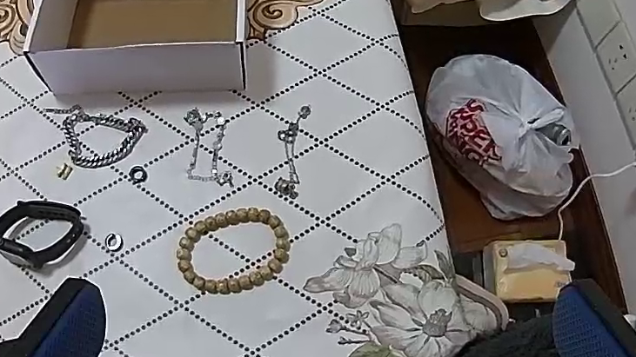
Please report the distance between the lens and the tied plastic bag at (499, 125).
(A) 44.5 centimeters
(B) 77.7 centimeters
Answer: (B)
I'm curious how long the tied plastic bag at (499, 125) is.
(A) 63.1 centimeters
(B) 31.0 centimeters
Answer: (B)
